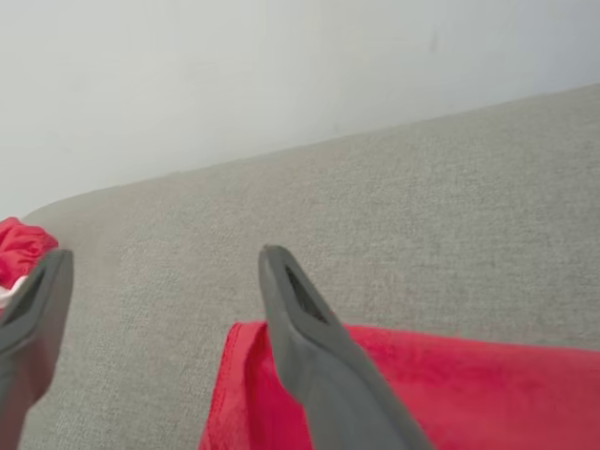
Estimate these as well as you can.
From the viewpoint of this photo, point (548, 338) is 0.200 m away.
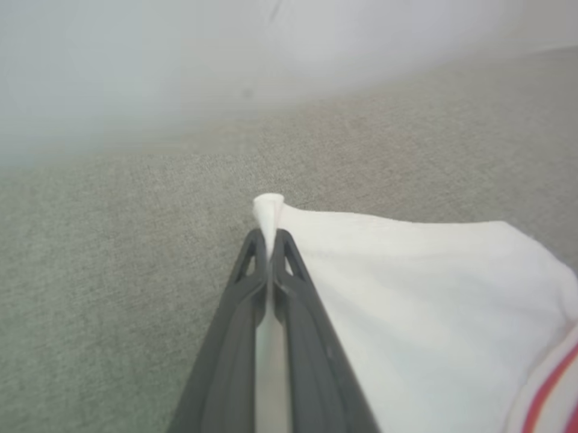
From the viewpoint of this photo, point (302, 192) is 0.154 m away.
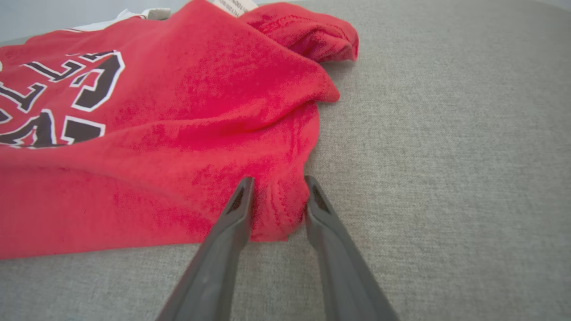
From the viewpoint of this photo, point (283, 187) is 0.105 m away.
